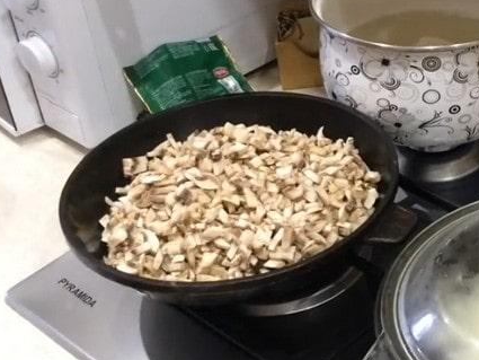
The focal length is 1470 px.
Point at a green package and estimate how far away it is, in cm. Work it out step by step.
Position in the image: (185, 73)
Endpoints: (129, 81), (236, 67)
Span in pixels = √((236 - 129)² + (81 - 67)²) = 108 px
Actual span ≈ 10.2 cm
Depth = focal length · actual span / span in pixels = 1470 · 10.2 / 108 = 138.8 cm
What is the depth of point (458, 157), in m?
1.366
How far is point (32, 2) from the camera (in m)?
1.315
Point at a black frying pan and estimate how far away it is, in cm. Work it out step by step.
Position in the image: (207, 116)
Endpoints: (59, 214), (397, 164)
Span in pixels = √((397 - 59)² + (214 - 164)²) = 342 px
Actual span ≈ 29.1 cm
Depth = focal length · actual span / span in pixels = 1470 · 29.1 / 342 = 125.1 cm
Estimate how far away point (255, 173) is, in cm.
124.6
